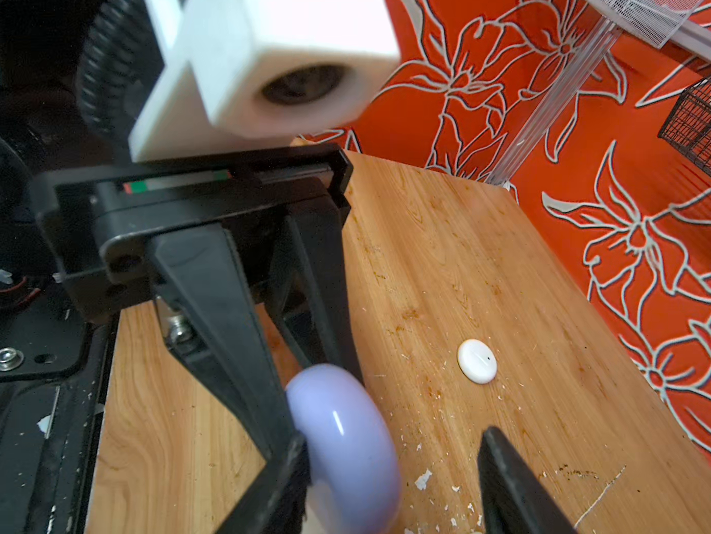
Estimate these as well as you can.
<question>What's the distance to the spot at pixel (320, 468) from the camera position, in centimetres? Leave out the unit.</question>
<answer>9.5</answer>
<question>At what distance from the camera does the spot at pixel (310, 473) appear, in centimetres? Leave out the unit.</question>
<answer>10.0</answer>
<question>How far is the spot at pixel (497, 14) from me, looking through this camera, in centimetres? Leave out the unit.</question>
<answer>55.0</answer>
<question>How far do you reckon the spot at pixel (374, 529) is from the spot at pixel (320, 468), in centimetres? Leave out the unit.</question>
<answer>2.0</answer>
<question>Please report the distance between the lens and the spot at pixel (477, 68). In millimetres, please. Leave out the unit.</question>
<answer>618</answer>
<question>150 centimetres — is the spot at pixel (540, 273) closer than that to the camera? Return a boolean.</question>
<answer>True</answer>
